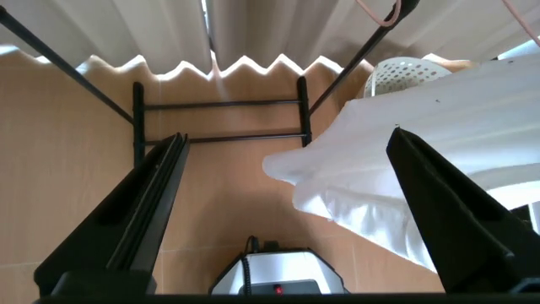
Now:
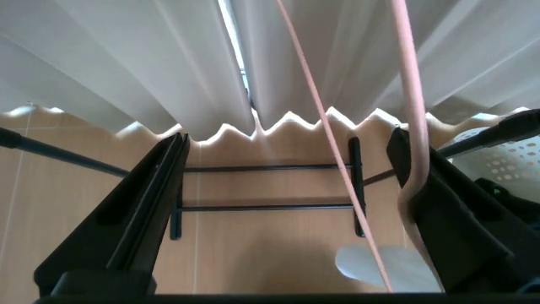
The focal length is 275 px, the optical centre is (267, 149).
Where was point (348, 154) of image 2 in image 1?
[296, 92]
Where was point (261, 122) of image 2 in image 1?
[218, 63]
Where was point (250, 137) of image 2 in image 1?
[207, 76]
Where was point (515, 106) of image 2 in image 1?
[425, 48]
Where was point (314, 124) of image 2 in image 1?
[266, 68]
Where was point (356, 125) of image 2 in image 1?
[303, 70]
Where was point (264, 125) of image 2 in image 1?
[221, 66]
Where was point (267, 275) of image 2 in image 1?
[227, 197]
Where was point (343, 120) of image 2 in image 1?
[292, 66]
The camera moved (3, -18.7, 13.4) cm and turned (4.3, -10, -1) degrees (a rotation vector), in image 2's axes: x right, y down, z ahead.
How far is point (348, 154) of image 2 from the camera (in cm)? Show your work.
In image 1: (296, 92)
Lens distortion: small
Without the rotation = (296, 92) rotated by (-4.3, 10, 1) degrees = (346, 113)
Disparity in y = 113 - 154 = -41 px
Pixels from centre = 113 - 149 = -36 px
Depth = (focal length · move down - pixels from centre · move ahead) / disparity = (275 · (-18.7) - (-36) · 13.4) / (-41) = (-5142.5 - (-482.4)) / (-41) = -4660.1 / (-41) = 113.7 cm
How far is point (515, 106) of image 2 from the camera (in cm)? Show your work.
In image 1: (425, 48)
Lens distortion: small
Without the rotation = (425, 48) rotated by (-4.3, 10, 1) degrees = (493, 63)
Disparity in y = 63 - 106 = -43 px
Pixels from centre = 63 - 149 = -86 px
Depth = (focal length · move down - pixels from centre · move ahead) / disparity = (275 · (-18.7) - (-86) · 13.4) / (-43) = (-5142.5 - (-1152.4)) / (-43) = -3990.1 / (-43) = 92.8 cm
